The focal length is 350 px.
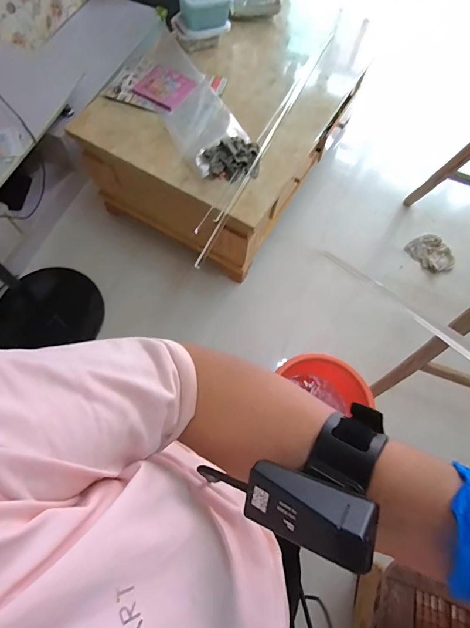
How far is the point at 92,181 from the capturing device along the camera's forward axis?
60.30 inches

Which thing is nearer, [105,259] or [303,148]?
[303,148]

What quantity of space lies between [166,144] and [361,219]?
101.0 centimetres

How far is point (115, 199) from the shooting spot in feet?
5.14

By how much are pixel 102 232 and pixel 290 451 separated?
62.85 inches

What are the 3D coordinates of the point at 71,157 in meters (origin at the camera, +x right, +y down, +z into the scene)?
(-0.713, -0.682, 1.517)

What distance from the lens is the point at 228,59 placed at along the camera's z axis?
1360 millimetres

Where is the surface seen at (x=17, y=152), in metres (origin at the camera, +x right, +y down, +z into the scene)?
(-0.780, -0.580, 1.248)

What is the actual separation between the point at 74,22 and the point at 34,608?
2.08 meters

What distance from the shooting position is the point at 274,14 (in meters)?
1.39

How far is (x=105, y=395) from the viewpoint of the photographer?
206mm

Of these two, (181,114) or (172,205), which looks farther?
(172,205)

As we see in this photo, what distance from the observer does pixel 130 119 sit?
125.3 centimetres

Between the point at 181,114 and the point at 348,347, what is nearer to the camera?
the point at 181,114

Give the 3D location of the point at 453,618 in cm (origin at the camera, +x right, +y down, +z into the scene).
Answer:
(54.3, 75.7, 86.4)

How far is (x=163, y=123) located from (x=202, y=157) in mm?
217

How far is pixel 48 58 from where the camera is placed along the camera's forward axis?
5.001 feet

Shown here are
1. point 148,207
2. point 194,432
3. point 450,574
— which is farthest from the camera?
point 148,207

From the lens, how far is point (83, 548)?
0.15 meters

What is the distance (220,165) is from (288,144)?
0.29m

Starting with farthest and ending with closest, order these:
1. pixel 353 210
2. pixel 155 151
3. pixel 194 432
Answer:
pixel 353 210, pixel 155 151, pixel 194 432

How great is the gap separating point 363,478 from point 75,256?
5.351 ft

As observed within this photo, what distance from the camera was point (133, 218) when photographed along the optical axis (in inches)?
63.42
